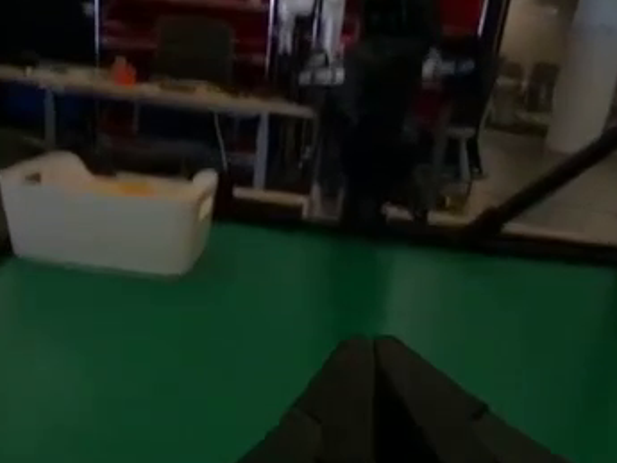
In this picture, how far from the camera is the point at x=447, y=419 (inches)? A rough figure will do.
3 inches.
distance from camera to the point at x=24, y=231 (inches)? A rough figure will do.
22 inches.
Compare the depth of the point at x=453, y=428 and the point at x=546, y=134; which is closer to the camera?
The point at x=453, y=428.
Camera distance of the point at x=260, y=235 (inches)? A rough figure will do.
29 inches.
How far is it from the point at x=52, y=84 over to the point at x=260, y=235 (inches)? A rough figure will do.
99 inches.
